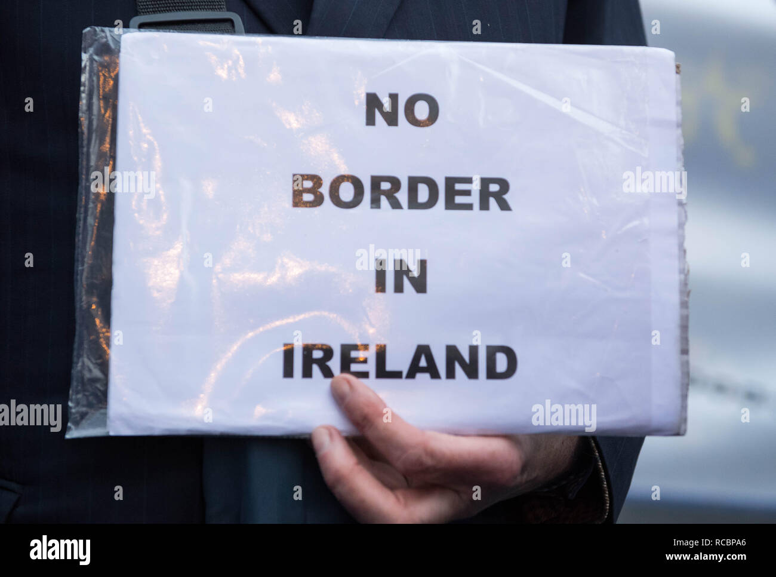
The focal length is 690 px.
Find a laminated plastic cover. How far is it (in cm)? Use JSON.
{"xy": [313, 270], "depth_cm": 35.4}
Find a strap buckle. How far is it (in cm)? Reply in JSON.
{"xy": [186, 18], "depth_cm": 36.3}
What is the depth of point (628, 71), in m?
0.369
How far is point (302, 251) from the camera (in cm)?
35.4
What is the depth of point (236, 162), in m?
0.354
